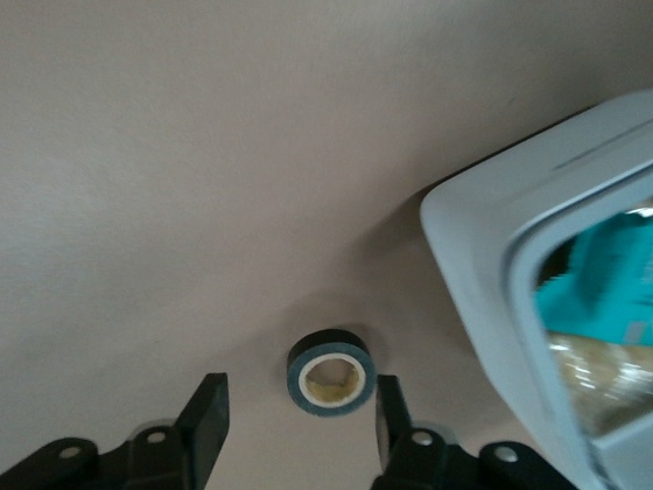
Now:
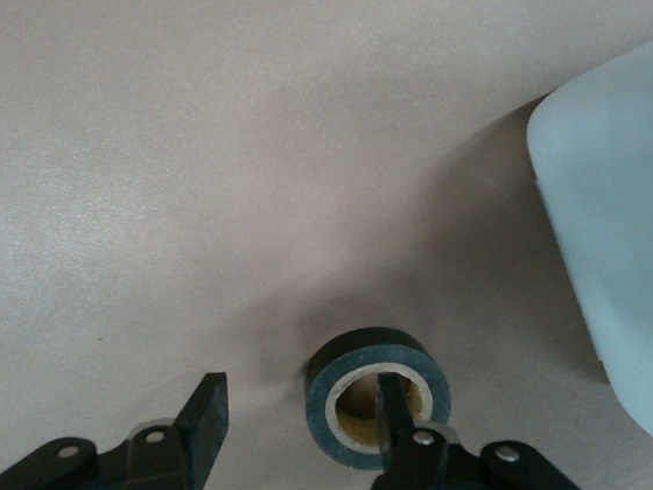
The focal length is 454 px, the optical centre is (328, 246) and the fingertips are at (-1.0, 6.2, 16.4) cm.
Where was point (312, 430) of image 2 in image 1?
[290, 393]
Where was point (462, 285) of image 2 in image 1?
[383, 300]
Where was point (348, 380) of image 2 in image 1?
[312, 364]
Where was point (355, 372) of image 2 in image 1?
[316, 359]
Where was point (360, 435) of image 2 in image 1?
[322, 396]
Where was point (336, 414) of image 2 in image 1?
[306, 383]
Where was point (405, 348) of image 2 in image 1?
[347, 344]
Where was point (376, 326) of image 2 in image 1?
[328, 328]
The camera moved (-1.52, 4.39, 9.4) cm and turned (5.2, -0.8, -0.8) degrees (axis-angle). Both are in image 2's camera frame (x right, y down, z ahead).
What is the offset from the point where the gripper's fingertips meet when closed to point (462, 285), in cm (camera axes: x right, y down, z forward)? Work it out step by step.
Match in image 1: (383, 300)
Lens distortion: small
Without the rotation = (383, 300) rotated by (-5.2, 0.8, 0.8) degrees = (389, 343)
Shift in x = 389 − 462 = -73 px
Pixels from centre = 389 − 328 = 61 px
Depth = (focal length × move right − pixels from centre × move ahead) / shift = (454 × (-1.52) − 61 × 9.4) / (-73) = (-690.08 − 573.4) / (-73) = -1263.48 / (-73) = 17.3 cm
Right of the camera = (x − centre x) × depth / focal length = (462 − 328) × 17.3 / 454 = 5.1 cm
Down from the camera = (y − centre y) × depth / focal length = (285 − 246) × 17.3 / 454 = 1.5 cm
Offset = (right, down, depth) − fingertips = (5.1, 1.5, 17.3) − (-1.0, 6.2, 16.4) = (6.1, -4.7, 0.9) cm
Would closing now pinch that exact spot? no
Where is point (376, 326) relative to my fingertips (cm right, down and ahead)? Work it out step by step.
Match in image 1: (328, 328)
Lens distortion: small
Without the rotation = (328, 328) rotated by (-5.2, 0.8, 0.8) degrees = (333, 371)
Shift in y = 371 − 326 = 45 px
Pixels from centre = 371 − 246 = 125 px
Depth = (focal length × move down − pixels from centre × move ahead) / shift = (454 × 4.39 − 125 × 9.4) / 45 = (1993.06 − 1175) / 45 = 818.06 / 45 = 18.2 cm
Right of the camera = (x − centre x) × depth / focal length = (376 − 328) × 18.2 / 454 = 1.9 cm
Down from the camera = (y − centre y) × depth / focal length = (326 − 246) × 18.2 / 454 = 3.2 cm
Offset = (right, down, depth) − fingertips = (1.9, 3.2, 18.2) − (-1.0, 6.2, 16.4) = (2.9, -3.0, 1.8) cm
Would closing now pinch that exact spot? no
